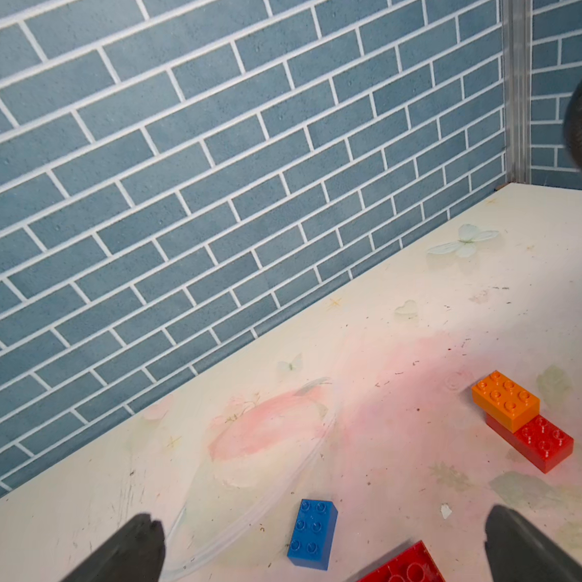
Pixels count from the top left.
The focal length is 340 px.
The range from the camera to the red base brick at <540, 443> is 28.6cm.
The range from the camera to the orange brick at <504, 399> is 30.5cm.
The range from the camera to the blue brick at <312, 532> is 30.0cm.
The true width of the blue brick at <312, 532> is 3.6cm.
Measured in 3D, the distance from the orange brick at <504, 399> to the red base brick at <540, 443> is 4.1cm.
